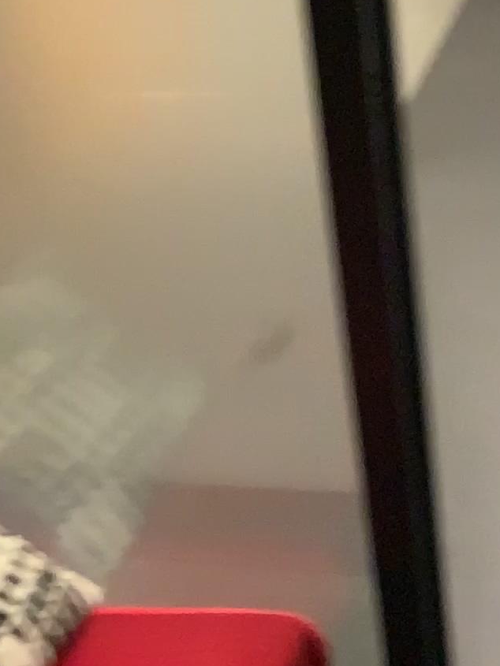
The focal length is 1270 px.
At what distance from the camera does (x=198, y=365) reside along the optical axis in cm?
167

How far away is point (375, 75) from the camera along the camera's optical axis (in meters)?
1.30

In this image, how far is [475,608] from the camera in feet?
6.86

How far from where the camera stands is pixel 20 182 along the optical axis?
1.56 metres

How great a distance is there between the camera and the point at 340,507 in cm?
180

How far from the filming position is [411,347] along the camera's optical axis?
1.47 m

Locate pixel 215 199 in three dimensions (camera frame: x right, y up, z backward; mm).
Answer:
(-40, 156, -1481)

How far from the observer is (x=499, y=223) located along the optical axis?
344cm

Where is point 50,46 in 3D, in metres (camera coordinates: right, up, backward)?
(-0.23, 0.33, -1.45)

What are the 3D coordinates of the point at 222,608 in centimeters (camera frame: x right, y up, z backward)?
(-4, -37, -171)

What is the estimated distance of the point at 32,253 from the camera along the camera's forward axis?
5.33ft

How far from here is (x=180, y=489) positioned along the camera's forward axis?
6.15 ft
